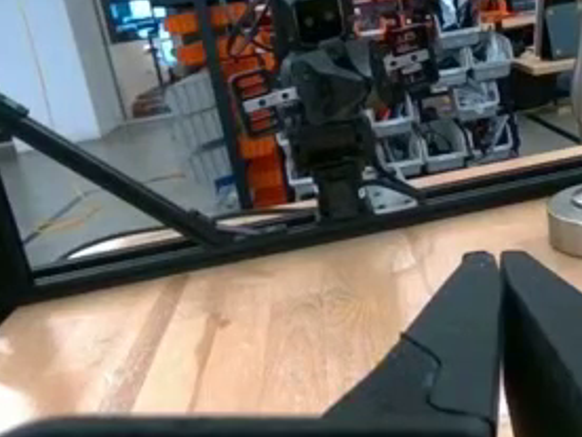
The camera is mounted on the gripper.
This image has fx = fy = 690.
<question>At what distance from the camera does pixel column 323, row 91 appear?</question>
<answer>Estimated at 59.9 centimeters.</answer>
<question>What's the camera depth reading for pixel column 549, row 395?</question>
<answer>Its depth is about 7.0 centimeters.</answer>
<question>Could you check if pixel column 74, row 381 is closer to the camera than 50 centimeters?</question>
<answer>Nope</answer>
<question>How far away from the viewer does pixel column 488, row 315 sit?</question>
<answer>Roughly 7.8 centimeters from the viewpoint.</answer>
